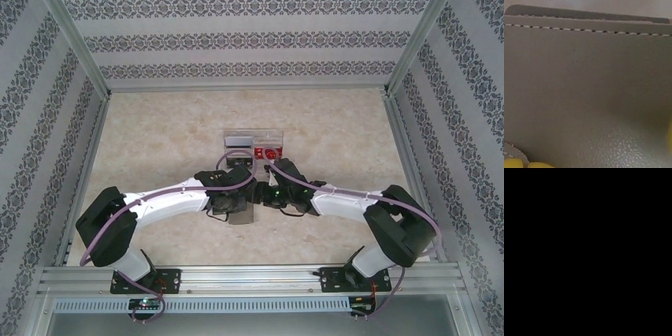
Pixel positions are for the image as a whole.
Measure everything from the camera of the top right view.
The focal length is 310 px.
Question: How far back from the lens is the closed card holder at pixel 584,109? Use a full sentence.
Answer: The camera's distance to the closed card holder at pixel 584,109 comes out to 9.4 centimetres.

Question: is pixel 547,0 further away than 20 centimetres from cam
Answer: no

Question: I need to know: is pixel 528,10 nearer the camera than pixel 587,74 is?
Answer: no

